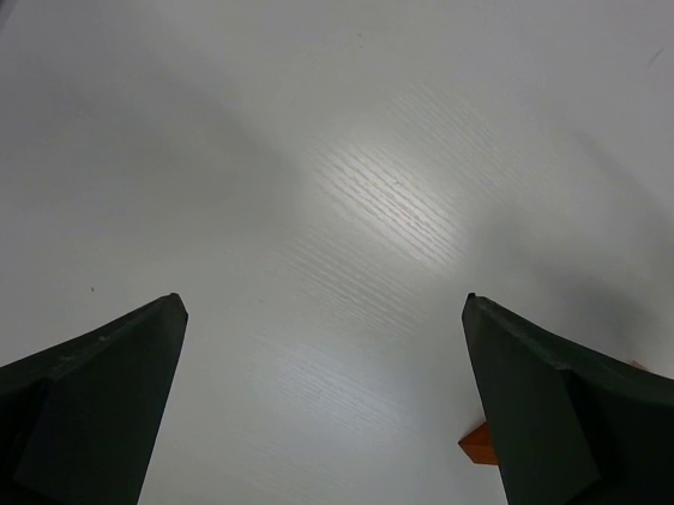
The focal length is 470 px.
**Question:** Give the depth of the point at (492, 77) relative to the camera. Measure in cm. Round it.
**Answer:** Roughly 30 cm from the viewpoint.

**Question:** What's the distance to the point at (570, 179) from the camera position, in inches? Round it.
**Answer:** Depth: 13 in.

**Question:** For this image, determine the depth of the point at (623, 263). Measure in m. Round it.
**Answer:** 0.36 m.

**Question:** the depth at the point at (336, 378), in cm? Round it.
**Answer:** Its depth is about 35 cm.

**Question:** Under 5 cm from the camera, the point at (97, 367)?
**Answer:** no

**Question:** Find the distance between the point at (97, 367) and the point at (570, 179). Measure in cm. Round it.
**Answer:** That's roughly 33 cm.

